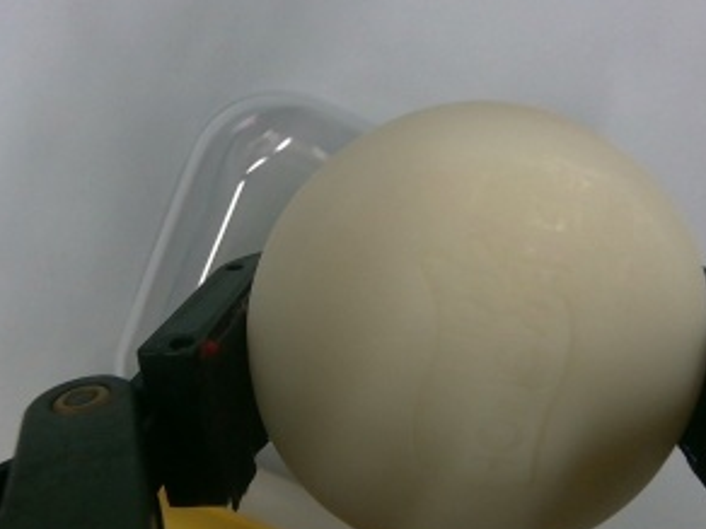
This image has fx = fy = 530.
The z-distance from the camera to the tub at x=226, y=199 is 15.0cm.
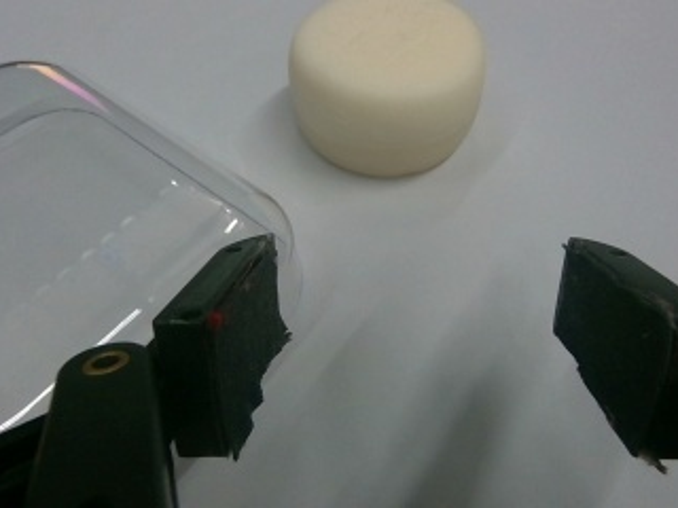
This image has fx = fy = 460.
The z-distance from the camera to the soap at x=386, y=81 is 13.3cm.
